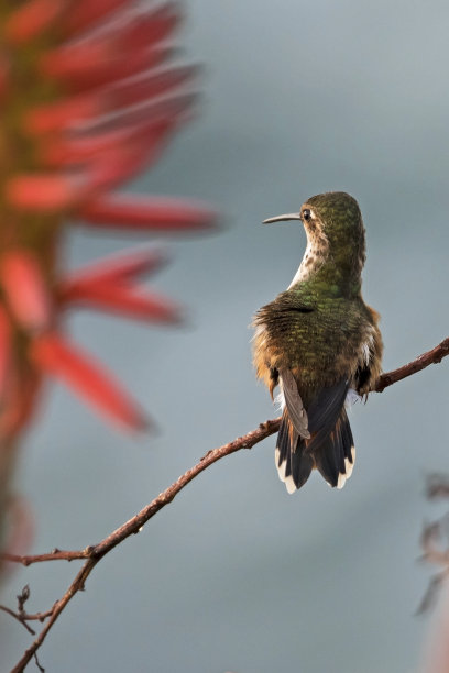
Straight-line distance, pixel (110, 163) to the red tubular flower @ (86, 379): 5 cm.
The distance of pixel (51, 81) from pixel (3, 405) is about 7 cm.
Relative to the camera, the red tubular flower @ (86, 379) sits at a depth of 32 cm.
